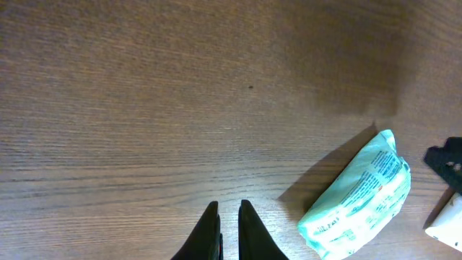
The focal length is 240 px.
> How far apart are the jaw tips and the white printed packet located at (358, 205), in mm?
~170 millimetres.
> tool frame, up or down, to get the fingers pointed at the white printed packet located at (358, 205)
Down.
